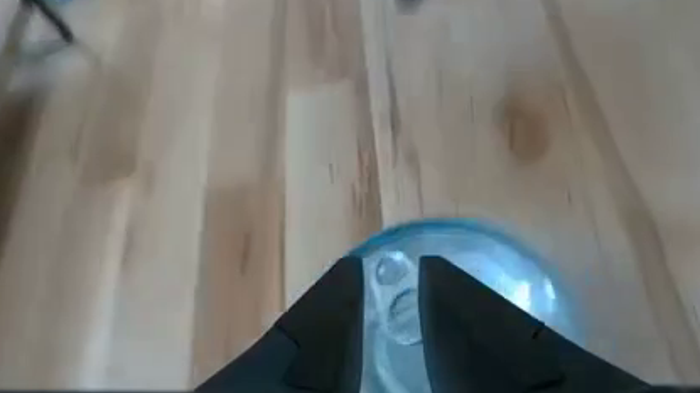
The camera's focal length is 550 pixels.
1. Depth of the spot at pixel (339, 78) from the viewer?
approximately 27.7 centimeters
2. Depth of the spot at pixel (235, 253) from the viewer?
approximately 24.5 centimeters
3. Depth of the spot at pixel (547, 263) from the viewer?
approximately 19.8 centimeters
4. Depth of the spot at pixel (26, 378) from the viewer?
approximately 24.8 centimeters
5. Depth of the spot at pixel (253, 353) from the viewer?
approximately 6.7 centimeters
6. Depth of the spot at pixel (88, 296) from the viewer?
approximately 26.0 centimeters
